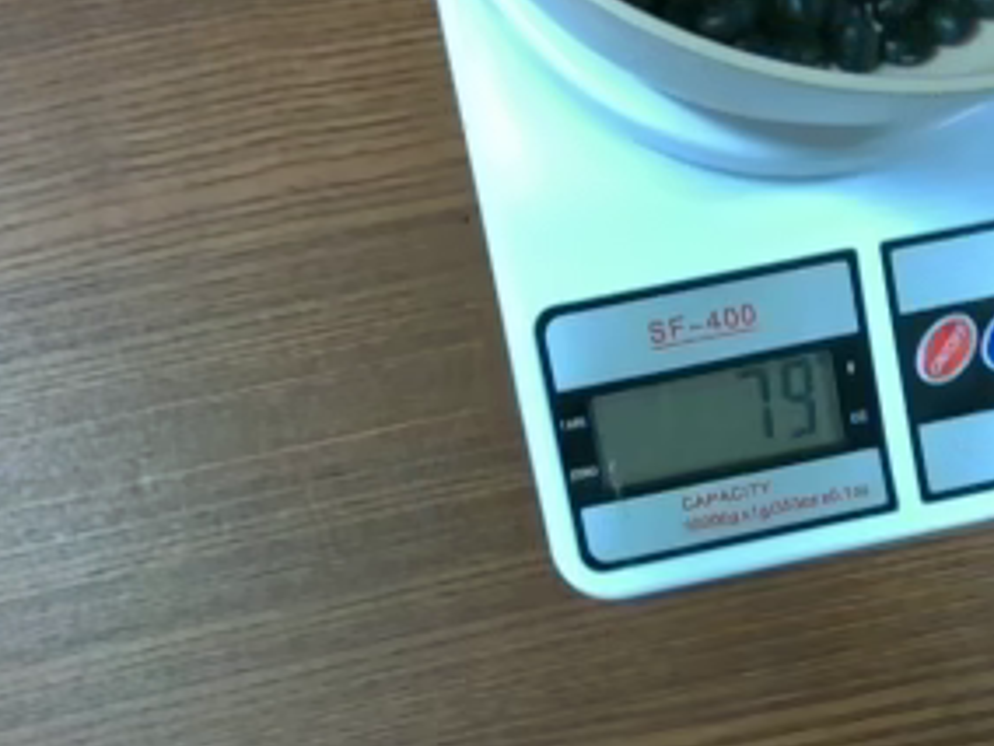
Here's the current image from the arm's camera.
Would a gripper nudging the grey display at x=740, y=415 straight to the image's vertical midline push it left or right?
Left.

In a list sorted by increasing x-coordinate, would an object exactly at the image centre come after or before the grey display?
Before.

